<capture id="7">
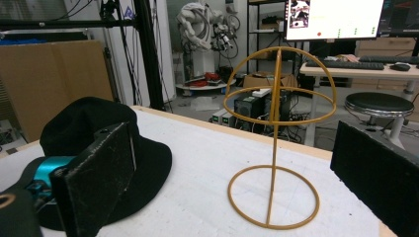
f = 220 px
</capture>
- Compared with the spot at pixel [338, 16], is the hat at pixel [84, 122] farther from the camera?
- no
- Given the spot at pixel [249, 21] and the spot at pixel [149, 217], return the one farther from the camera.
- I think the spot at pixel [249, 21].
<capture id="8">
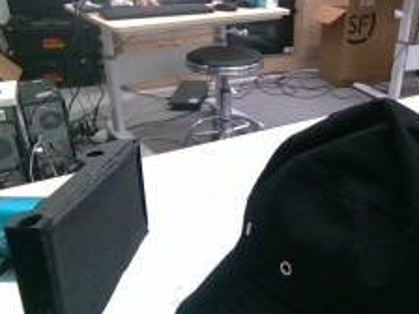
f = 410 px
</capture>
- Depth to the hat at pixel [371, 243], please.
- The hat at pixel [371, 243] sits about 23 centimeters away.
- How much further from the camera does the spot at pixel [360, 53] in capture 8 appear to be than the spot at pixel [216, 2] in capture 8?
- Around 91 centimeters deeper.
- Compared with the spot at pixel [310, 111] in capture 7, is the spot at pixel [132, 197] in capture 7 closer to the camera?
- yes
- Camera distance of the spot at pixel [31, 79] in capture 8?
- Maybe 276 centimeters.
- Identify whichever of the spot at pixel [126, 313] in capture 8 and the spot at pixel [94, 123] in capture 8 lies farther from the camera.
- The spot at pixel [94, 123] in capture 8 is deeper.
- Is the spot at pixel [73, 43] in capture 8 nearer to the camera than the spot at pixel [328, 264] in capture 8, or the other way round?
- That's the spot at pixel [328, 264] in capture 8.
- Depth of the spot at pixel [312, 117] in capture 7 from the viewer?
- Approximately 184 centimeters.
